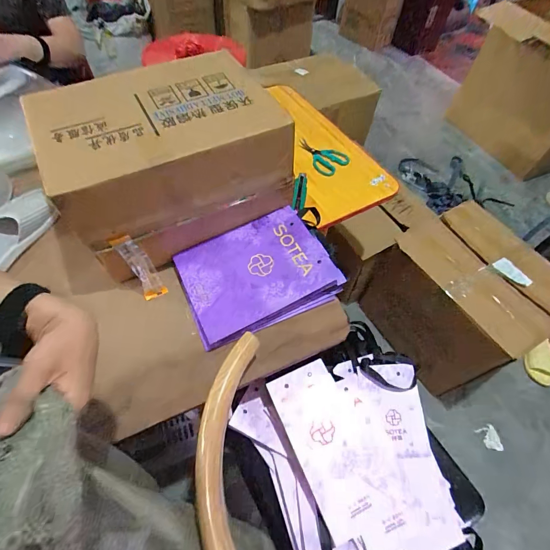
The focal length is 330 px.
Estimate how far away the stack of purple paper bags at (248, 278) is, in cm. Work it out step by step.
Opposite edges: (189, 306), (324, 247)
Real size ≈ 30.0 cm
Size in pixels = √((324 − 189)² + (306 − 247)²) = 147 px
Depth = focal length × real size ÷ size in pixels = 330 × 30.0 ÷ 147 = 67.3 cm
